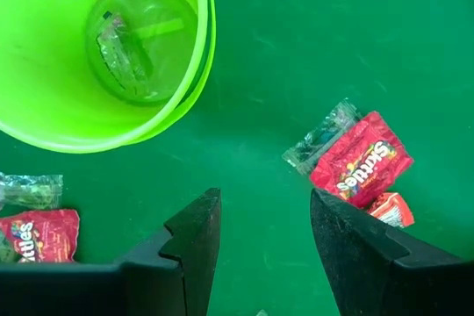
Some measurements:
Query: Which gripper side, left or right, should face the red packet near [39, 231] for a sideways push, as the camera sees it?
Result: left
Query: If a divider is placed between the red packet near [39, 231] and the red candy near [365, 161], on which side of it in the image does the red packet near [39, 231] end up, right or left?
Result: left
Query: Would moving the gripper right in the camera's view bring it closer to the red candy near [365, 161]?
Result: yes
